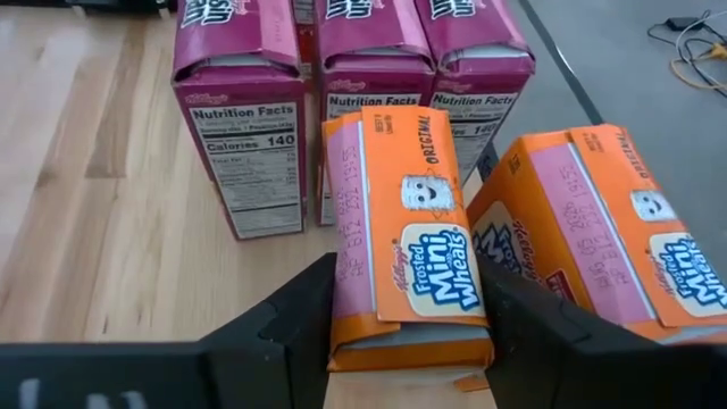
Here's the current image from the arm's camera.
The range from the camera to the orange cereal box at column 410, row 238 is 8.7 cm.
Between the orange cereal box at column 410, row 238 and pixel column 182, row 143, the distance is 40.9 cm.
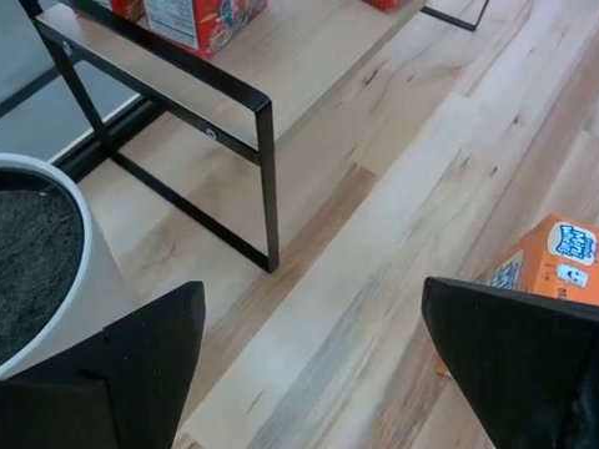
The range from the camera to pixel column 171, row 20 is 21.9 cm.
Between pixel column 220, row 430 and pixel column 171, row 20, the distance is 26.1 cm.
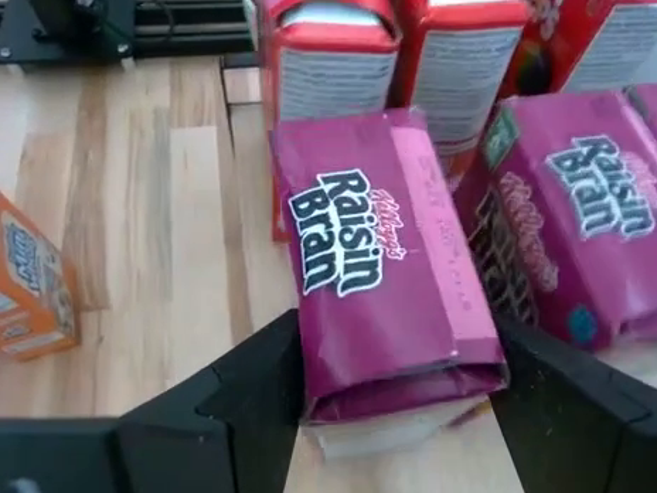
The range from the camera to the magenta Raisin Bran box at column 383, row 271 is 9.0 cm.
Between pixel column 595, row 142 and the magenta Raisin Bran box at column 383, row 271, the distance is 7.2 cm.
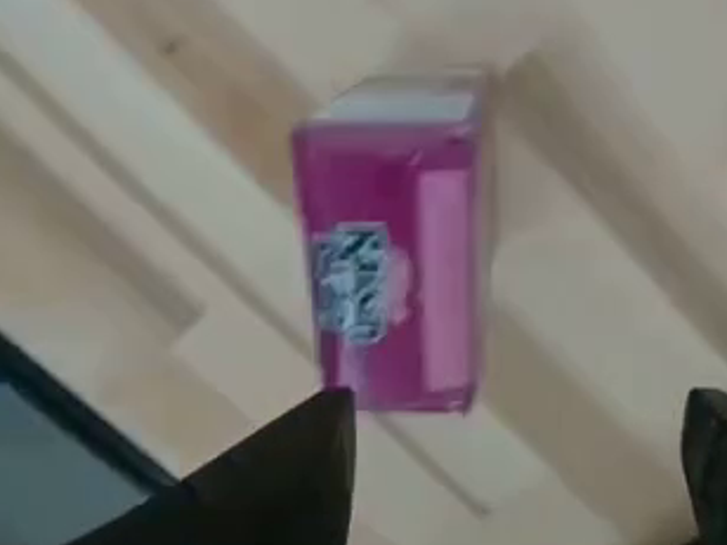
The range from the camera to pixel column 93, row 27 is 30.8 cm.
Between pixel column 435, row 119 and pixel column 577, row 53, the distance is 12.1 cm.
